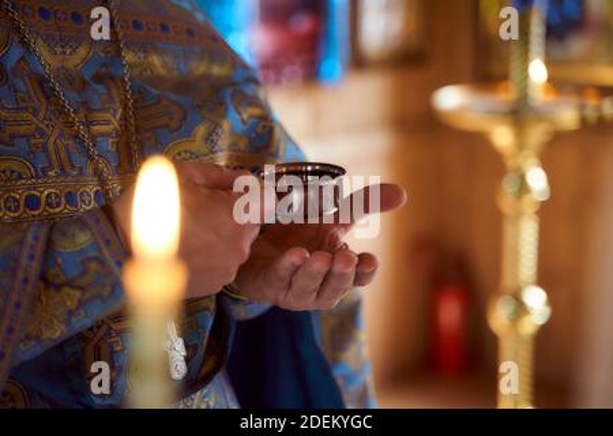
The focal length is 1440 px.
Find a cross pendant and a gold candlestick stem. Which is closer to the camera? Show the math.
Cross pendant: pixel (176, 353), depth ≈ 151.6 cm
Gold candlestick stem: pixel (518, 214), depth ≈ 208.1 cm
Compare the depths: 151.6 < 208.1
Closer: cross pendant
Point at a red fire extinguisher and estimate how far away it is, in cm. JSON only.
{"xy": [451, 320], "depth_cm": 463.4}
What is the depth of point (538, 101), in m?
2.079
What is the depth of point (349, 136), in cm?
420.4
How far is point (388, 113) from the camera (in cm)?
439.4
